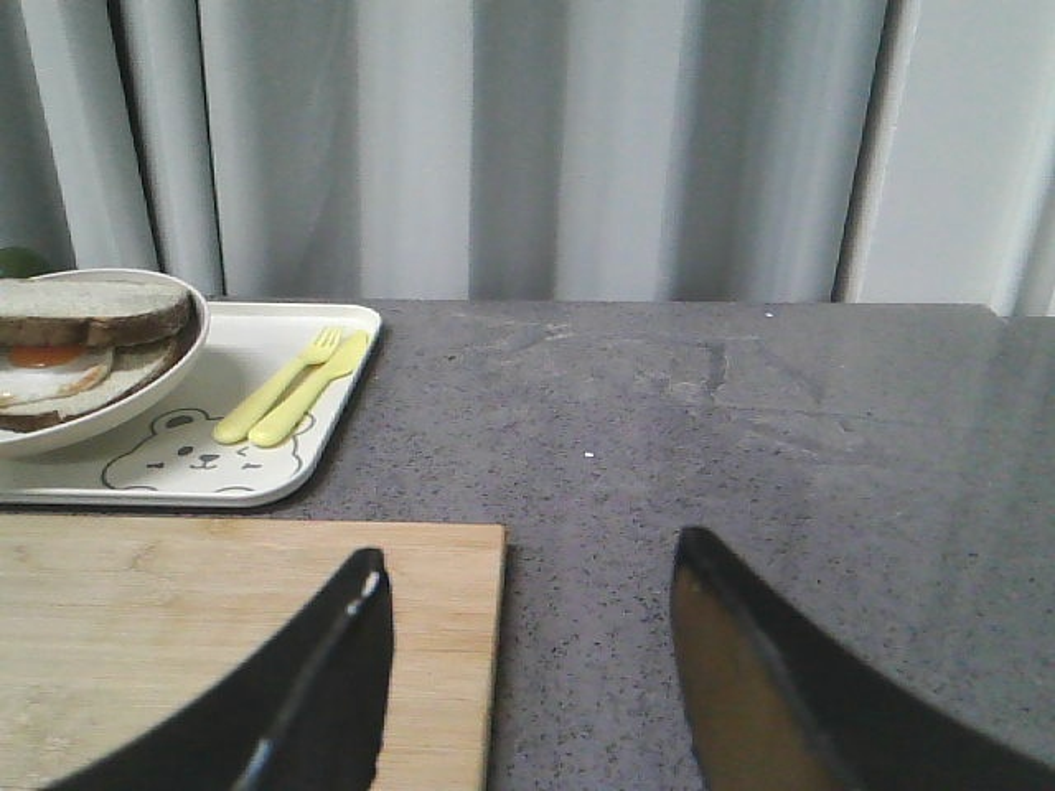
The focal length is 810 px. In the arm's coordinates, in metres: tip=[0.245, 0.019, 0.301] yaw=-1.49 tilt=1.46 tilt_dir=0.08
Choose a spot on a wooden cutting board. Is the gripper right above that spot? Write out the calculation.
Wooden cutting board: at (129, 610)
Going straight down, the gripper lands: below the image
Gap right in the image ~ -0.183 m
Gap up in the image ~ 0.183 m
Image right, in the arm's axes = (cos(yaw), sin(yaw)) = (cos(-1.49), sin(-1.49)) = (0.081, -0.997)
Image up, in the arm's axes = (-sin(yaw), cos(yaw)) = (0.997, 0.081)
Move = gap right * image right + gap up * image up = -0.183 * (0.081, -0.997) + 0.183 * (0.997, 0.081) = (0.168, 0.197) m
Goal = tip + move = (0.245, 0.019) + (0.168, 0.197) = (0.413, 0.216) m
Distance to move = sqrt(0.168**2 + 0.197**2) = 0.259 m
Lined up (within 0.02 m)? 0.259 >= 0.02, so no
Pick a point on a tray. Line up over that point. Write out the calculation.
Tray: at (159, 460)
Going straight down, the gripper lands: below the image
Gap right in the image ~ -0.228 m
Gap up in the image ~ 0.321 m
Image right, in the arm's axes = (cos(yaw), sin(yaw)) = (cos(-1.49), sin(-1.49)) = (0.081, -0.997)
Image up, in the arm's axes = (-sin(yaw), cos(yaw)) = (0.997, 0.081)
Move = gap right * image right + gap up * image up = -0.228 * (0.081, -0.997) + 0.321 * (0.997, 0.081) = (0.302, 0.253) m
Goal = tip + move = (0.245, 0.019) + (0.302, 0.253) = (0.547, 0.272) m
Distance to move = sqrt(0.302**2 + 0.253**2) = 0.394 m
Lined up before moving (within 0.02 m)? 0.394 >= 0.02, so no
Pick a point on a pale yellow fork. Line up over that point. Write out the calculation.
Pale yellow fork: at (233, 429)
Going straight down, the gripper lands: below the image
Gap right in the image ~ -0.191 m
Gap up in the image ~ 0.349 m
Image right, in the arm's axes = (cos(yaw), sin(yaw)) = (cos(-1.49), sin(-1.49)) = (0.081, -0.997)
Image up, in the arm's axes = (-sin(yaw), cos(yaw)) = (0.997, 0.081)
Move = gap right * image right + gap up * image up = -0.191 * (0.081, -0.997) + 0.349 * (0.997, 0.081) = (0.332, 0.219) m
Goal = tip + move = (0.245, 0.019) + (0.332, 0.219) = (0.577, 0.238) m
Distance to move = sqrt(0.332**2 + 0.219**2) = 0.398 m
Lined up before moving (within 0.02 m)? 0.398 >= 0.02, so no
